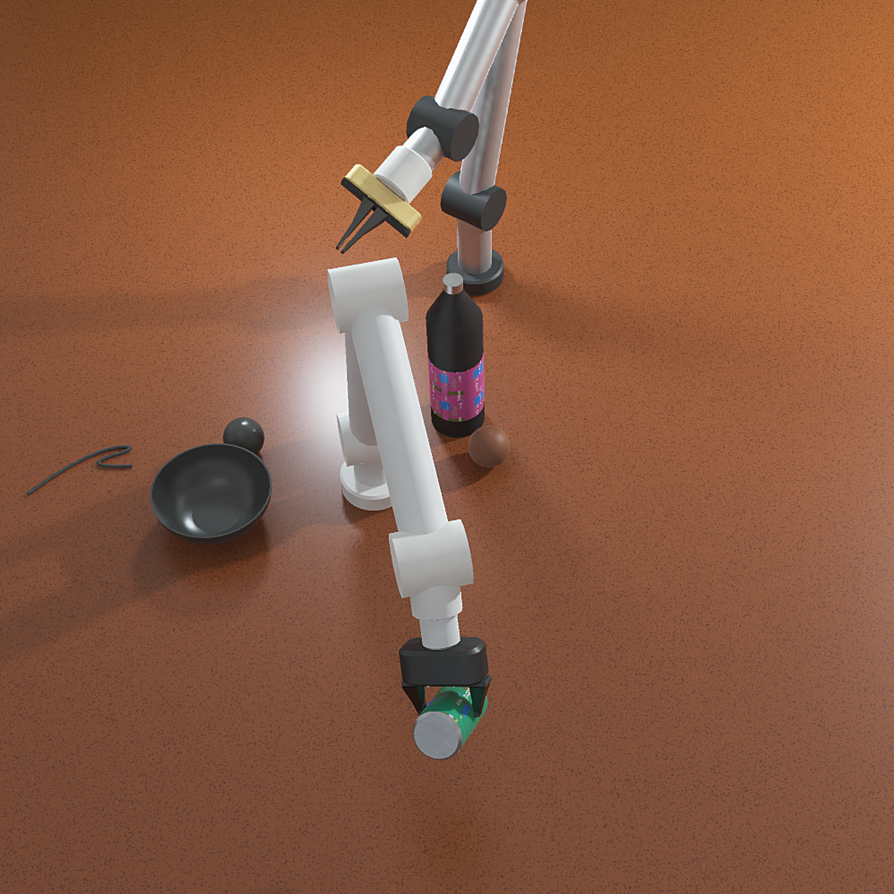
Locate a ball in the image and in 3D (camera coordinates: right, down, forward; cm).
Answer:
(489, 446), at (6.7, -0.1, 247.3)

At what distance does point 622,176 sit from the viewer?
2.978 m

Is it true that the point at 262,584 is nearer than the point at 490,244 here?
Yes

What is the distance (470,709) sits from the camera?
1.999 metres

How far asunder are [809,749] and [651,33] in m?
1.687

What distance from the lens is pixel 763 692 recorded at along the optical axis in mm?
2236

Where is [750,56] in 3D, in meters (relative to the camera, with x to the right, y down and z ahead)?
(0.620, -0.797, 3.210)

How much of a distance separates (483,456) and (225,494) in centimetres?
41.3

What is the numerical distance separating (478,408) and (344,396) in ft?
0.799

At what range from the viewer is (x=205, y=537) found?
7.761 ft

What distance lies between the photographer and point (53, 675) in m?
2.290

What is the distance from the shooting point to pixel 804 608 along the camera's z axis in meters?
2.328

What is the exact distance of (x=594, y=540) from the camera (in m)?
2.420

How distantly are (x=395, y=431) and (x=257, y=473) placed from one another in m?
0.566

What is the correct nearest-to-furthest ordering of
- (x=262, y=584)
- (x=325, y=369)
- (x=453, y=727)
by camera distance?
(x=453, y=727) → (x=262, y=584) → (x=325, y=369)

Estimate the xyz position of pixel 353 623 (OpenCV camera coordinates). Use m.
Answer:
(-0.139, 0.262, 2.333)

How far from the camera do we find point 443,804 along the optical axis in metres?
2.137

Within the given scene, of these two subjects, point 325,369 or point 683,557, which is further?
point 325,369
